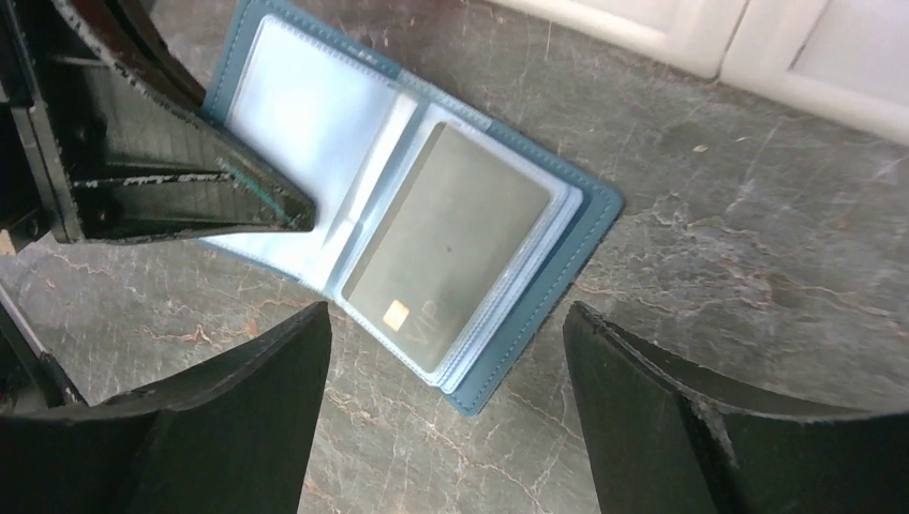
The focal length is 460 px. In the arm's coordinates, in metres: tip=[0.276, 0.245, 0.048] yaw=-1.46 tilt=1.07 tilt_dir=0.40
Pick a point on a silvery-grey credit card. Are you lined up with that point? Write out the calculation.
Silvery-grey credit card: pixel (468, 203)
Where the gripper would land if it went straight down: (484, 310)
Error right in the image ≈ -0.005 m
Error up in the image ≈ 0.041 m
Image right, in the arm's axes = (cos(yaw), sin(yaw)) = (cos(-1.46), sin(-1.46)) = (0.111, -0.994)
Image up, in the arm's axes = (-sin(yaw), cos(yaw)) = (0.994, 0.111)
Move = error right · image right + error up · image up = -0.005 · (0.111, -0.994) + 0.041 · (0.994, 0.111) = (0.040, 0.010) m
New position = tip + move = (0.276, 0.245) + (0.040, 0.010) = (0.316, 0.255) m
Length of the move = √(0.040² + 0.010²) = 0.041 m
Lined up (within 0.02 m)? 0.041 ≥ 0.02, so no
